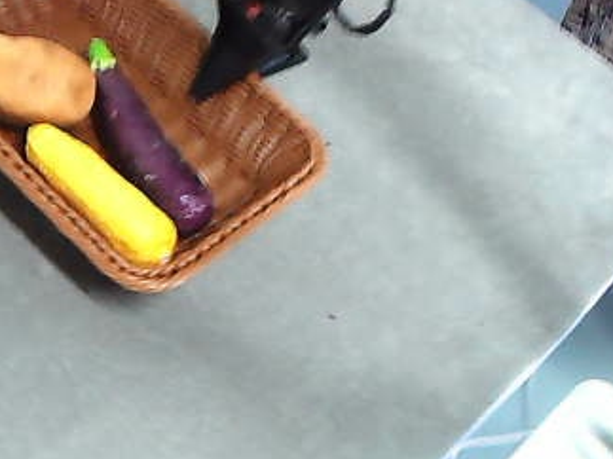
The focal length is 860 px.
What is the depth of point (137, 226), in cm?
55.7
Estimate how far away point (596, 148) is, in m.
0.830
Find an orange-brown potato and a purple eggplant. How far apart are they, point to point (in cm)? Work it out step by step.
Orange-brown potato: at (23, 76), depth ≈ 61.6 cm
Purple eggplant: at (150, 146), depth ≈ 61.3 cm
Difference in the image plane ≈ 10.4 cm
Depth difference = 61.6 - 61.3 = 0.3 cm
Straight-line distance = sqrt(difference in the image plane^2 + depth difference^2) = sqrt(10.4^2 + 0.3^2) = 10.4 cm
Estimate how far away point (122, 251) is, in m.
0.561
